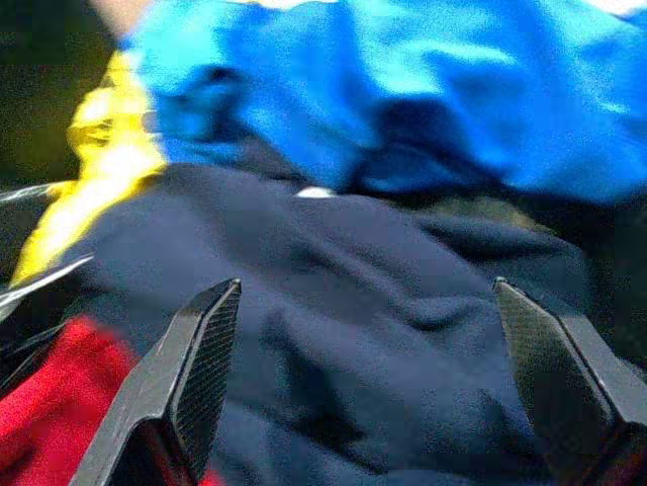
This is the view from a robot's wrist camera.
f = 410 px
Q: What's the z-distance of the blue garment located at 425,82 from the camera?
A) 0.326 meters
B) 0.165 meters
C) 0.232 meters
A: B
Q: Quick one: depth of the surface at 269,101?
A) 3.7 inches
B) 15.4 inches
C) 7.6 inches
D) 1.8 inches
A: C
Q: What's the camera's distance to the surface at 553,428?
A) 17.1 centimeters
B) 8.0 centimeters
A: B
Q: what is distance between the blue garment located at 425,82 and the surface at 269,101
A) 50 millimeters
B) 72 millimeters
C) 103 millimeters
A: B
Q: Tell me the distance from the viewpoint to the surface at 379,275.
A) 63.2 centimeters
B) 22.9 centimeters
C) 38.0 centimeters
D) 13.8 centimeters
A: D
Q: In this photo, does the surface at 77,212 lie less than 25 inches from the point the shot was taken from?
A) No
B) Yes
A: B
